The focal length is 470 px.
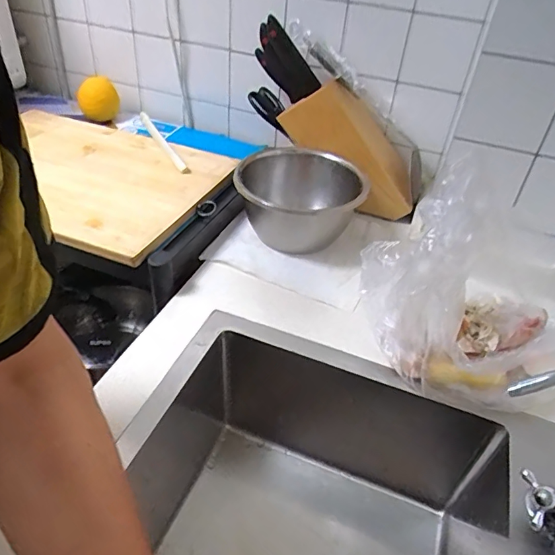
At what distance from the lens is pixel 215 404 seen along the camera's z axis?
2.168 feet

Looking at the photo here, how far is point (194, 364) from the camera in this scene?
1.738 feet

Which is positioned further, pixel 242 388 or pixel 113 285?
pixel 113 285

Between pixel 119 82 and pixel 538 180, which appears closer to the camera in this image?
pixel 538 180

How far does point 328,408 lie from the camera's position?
60.0cm

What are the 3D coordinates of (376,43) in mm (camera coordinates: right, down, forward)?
(158, -370, 737)

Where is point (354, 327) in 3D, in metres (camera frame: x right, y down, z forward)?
(0.095, 0.062, 0.575)

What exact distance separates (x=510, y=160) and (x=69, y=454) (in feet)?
1.968

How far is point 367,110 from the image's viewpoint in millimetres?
719

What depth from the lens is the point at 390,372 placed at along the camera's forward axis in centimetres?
52.7

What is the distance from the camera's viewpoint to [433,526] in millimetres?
582

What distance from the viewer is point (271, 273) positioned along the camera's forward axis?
0.653m

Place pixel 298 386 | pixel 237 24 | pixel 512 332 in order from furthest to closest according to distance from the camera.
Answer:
pixel 237 24 > pixel 298 386 > pixel 512 332

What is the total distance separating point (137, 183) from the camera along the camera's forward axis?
69.0cm

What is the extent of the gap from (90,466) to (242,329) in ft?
0.914

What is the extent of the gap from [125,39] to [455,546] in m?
0.968

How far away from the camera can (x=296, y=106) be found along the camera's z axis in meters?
0.747

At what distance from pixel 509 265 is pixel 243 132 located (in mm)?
520

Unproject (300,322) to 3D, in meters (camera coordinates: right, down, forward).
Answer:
(0.029, 0.058, 0.595)

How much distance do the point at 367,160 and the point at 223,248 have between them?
0.258 m

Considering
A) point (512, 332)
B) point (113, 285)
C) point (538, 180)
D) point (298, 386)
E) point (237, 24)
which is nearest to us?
point (512, 332)

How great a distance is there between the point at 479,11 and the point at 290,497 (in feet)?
2.385

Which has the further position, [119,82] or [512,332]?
[119,82]
